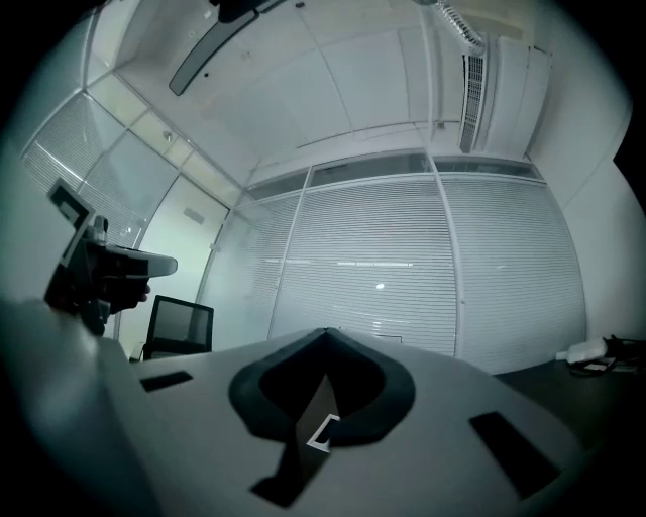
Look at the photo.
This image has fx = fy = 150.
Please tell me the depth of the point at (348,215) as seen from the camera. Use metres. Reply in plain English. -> In camera coordinates, the point at (348,215) has a depth of 1.26 m.
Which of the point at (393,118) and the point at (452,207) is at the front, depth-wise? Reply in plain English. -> In the depth comparison of the point at (393,118) and the point at (452,207), the closer one is the point at (452,207).
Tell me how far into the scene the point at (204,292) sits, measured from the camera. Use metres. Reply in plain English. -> The camera sees the point at (204,292) at a depth of 1.68 m.
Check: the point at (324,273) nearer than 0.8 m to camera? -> No.
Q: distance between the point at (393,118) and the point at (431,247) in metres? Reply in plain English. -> Taking depth into account, the point at (393,118) and the point at (431,247) are 1.78 m apart.
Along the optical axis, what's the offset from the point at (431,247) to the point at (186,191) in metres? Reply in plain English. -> The depth of the point at (186,191) exceeds that of the point at (431,247) by 0.61 m.
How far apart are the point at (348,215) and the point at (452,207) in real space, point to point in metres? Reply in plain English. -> Going straight from the point at (348,215) to the point at (452,207) covers 0.83 m.
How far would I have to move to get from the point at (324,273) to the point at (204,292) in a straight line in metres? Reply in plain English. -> The actual distance between the point at (324,273) and the point at (204,292) is close to 1.71 m.
